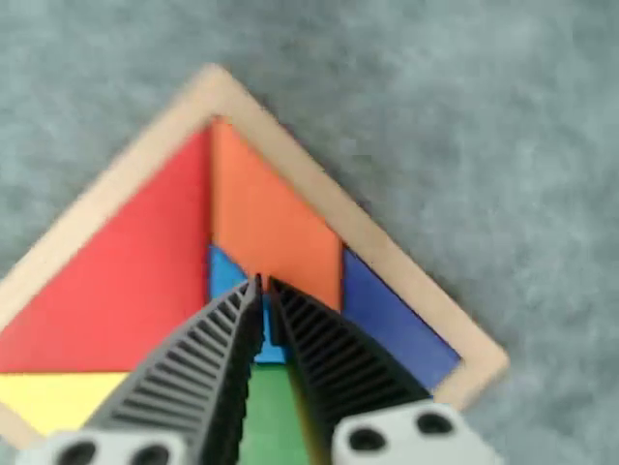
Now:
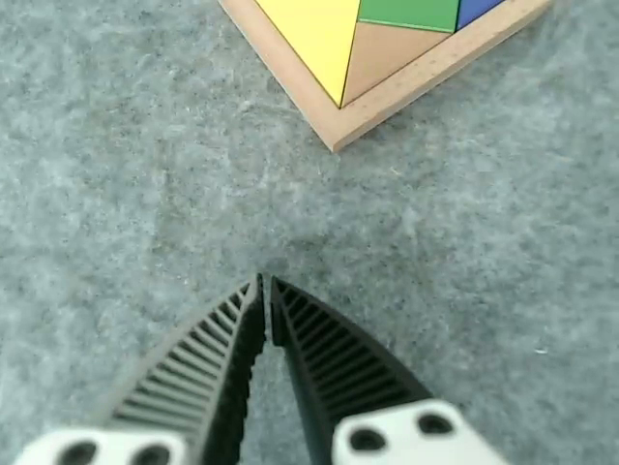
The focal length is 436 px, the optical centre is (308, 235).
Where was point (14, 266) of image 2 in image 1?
out of view
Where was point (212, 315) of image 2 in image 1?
on the gripper
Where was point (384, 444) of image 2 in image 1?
on the gripper
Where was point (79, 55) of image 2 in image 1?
out of view
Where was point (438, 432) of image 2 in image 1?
on the gripper
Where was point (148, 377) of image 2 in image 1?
on the gripper
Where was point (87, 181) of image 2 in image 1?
out of view
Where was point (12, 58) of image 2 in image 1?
out of view
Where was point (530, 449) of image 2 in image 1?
out of view
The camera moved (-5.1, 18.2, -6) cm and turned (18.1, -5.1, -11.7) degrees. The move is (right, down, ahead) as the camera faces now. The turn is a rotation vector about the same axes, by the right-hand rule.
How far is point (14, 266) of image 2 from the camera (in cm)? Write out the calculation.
In image 1: out of view, so can't triangulate
Depth ≈ 16.2 cm
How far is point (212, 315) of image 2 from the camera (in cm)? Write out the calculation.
In image 1: it moves with the camera, so can't triangulate
Depth ≈ 10.9 cm
